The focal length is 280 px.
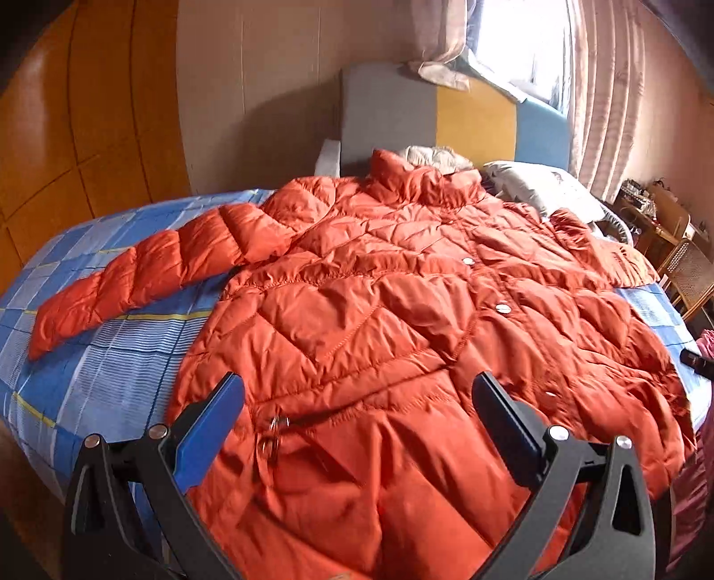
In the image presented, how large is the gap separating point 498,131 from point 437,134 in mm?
281

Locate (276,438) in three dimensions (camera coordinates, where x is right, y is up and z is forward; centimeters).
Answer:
(-4.2, -7.6, 13.0)

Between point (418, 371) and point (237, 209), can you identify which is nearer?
point (418, 371)

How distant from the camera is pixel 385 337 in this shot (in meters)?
0.195

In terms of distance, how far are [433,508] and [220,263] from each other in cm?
27.0

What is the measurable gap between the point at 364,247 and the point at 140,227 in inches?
16.93

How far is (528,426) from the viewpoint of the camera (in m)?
0.067

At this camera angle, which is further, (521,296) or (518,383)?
(521,296)

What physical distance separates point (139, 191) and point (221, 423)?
1285 mm

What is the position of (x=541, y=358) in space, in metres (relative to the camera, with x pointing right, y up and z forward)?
(0.140, -0.046, 0.168)

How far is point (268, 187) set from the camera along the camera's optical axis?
1.348 metres

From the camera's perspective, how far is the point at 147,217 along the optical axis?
1.359 ft

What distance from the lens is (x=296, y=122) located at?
112.3cm

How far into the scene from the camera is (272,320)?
0.668 feet

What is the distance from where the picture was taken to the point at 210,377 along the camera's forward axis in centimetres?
15.6

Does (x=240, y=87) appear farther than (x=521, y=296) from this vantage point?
Yes

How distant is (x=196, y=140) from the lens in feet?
3.716

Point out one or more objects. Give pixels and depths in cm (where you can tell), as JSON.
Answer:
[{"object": "jacket", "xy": [393, 321], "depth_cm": 20.6}, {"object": "headboard", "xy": [473, 121], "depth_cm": 86.4}, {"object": "bed", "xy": [112, 357]}]
